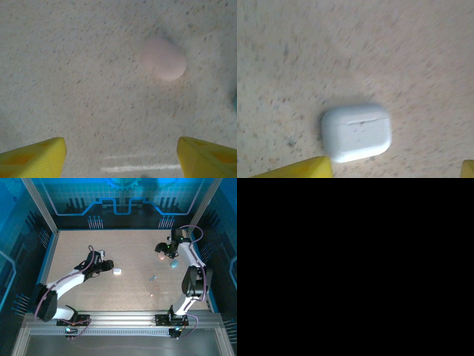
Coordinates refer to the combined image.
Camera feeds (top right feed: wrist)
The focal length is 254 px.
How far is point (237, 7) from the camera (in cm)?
19.5
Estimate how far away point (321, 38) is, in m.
0.227
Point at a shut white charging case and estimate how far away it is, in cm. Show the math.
Location: (356, 133)
Edge pixels: (322, 136), (390, 129)
Size in pixels = √((390 - 322)² + (136 - 129)²) = 68 px
Actual size ≈ 5.8 cm
Distance = focal length · actual size / size in pixels = 254 · 5.8 / 68 = 21.7 cm
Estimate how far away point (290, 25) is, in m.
0.214
